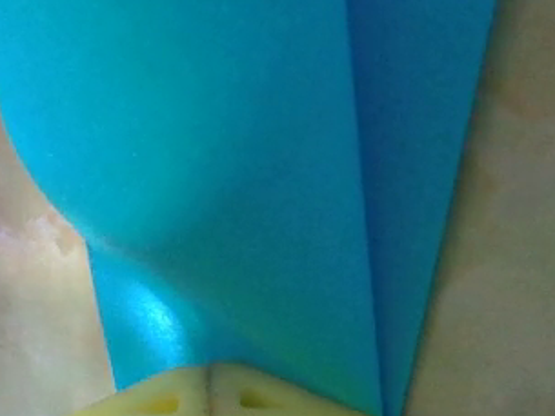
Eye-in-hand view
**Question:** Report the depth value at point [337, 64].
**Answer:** ~6.4 centimetres

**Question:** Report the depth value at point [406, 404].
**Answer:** ~7.8 centimetres

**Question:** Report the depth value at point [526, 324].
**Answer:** ~6.5 centimetres

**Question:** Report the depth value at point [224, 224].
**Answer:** ~7.1 centimetres

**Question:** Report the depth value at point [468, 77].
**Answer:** ~6.0 centimetres

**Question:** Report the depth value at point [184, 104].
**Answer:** ~6.4 centimetres

